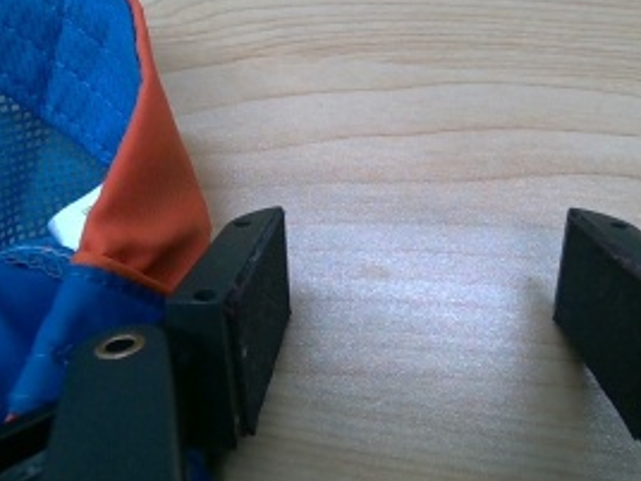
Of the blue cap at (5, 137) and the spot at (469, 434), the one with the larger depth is the blue cap at (5, 137).
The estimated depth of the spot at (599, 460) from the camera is 9.0 cm.
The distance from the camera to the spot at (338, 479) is 9.4 cm.
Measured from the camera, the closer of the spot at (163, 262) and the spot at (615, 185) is the spot at (163, 262).
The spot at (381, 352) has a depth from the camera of 10.4 cm.
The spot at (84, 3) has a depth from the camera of 10.7 cm.
